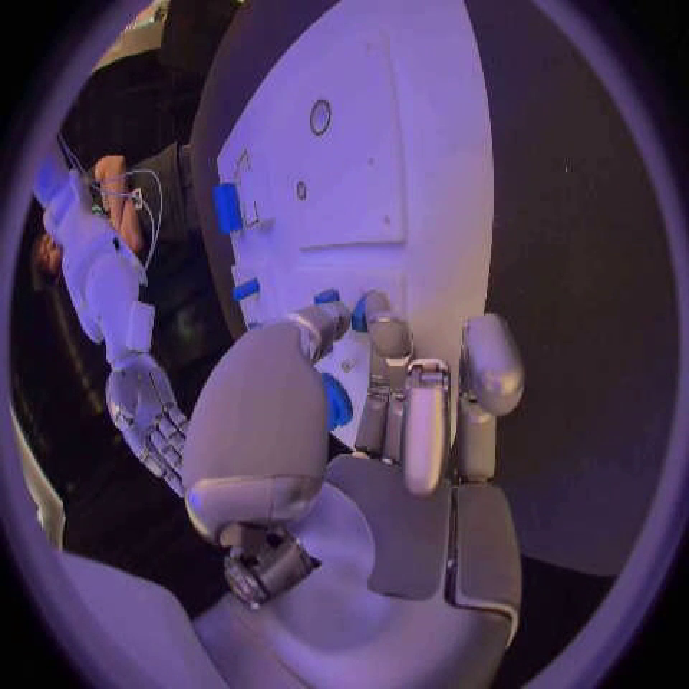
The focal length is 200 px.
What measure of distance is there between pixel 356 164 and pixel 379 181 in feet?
0.062

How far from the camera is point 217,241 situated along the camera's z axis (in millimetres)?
357

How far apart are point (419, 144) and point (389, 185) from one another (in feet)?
0.086

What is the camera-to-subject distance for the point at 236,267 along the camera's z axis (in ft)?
0.943

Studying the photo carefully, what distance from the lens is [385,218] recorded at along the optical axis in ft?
0.335

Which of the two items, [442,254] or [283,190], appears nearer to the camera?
[442,254]

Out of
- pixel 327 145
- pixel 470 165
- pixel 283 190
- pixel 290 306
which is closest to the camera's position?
pixel 470 165

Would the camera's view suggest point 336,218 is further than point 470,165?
Yes

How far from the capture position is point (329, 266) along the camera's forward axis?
149 millimetres

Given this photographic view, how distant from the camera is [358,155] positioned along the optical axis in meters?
0.095

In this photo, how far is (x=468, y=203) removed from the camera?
3.02 inches

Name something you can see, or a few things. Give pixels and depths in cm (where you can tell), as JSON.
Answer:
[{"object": "board", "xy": [416, 172], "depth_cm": 8.5}, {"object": "small blue peg", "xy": [359, 305]}]

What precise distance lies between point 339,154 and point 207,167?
0.412 metres

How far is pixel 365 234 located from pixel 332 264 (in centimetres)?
4.1

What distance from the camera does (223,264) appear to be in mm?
373

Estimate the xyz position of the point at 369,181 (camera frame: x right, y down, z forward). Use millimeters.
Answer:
(13, -78, 98)

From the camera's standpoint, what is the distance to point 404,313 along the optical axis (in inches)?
4.83

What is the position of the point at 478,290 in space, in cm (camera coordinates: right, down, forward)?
(7.2, -2.4, 9.0)
